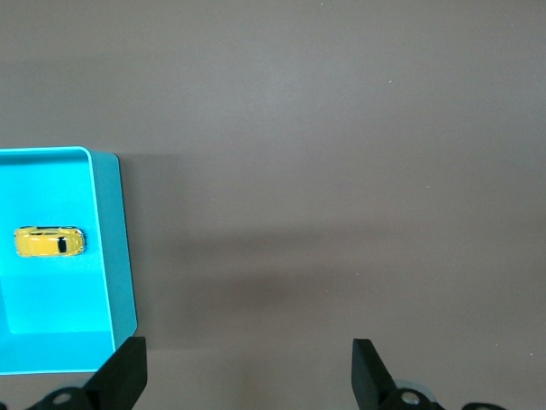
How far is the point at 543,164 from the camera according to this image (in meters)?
0.55

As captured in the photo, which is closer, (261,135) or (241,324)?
(261,135)

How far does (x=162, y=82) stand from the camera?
1.744ft

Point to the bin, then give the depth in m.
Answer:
(108, 254), 0.496 m

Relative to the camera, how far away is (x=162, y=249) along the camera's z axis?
575mm

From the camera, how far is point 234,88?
1.749 feet

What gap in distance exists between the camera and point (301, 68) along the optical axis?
528mm

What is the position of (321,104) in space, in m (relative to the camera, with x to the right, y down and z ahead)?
(0.073, -0.154, 0.536)

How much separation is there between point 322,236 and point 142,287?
314mm

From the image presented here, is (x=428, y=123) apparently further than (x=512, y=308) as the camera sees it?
No

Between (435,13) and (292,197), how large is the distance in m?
0.34

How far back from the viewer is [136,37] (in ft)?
1.71

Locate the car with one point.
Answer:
(49,243)

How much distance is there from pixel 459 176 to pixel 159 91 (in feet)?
1.60

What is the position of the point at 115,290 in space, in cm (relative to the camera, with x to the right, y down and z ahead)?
(-23.4, 12.8, 51.5)

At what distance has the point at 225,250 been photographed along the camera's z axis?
57.5 cm

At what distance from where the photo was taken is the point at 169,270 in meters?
0.58

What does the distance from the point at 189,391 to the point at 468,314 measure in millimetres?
512
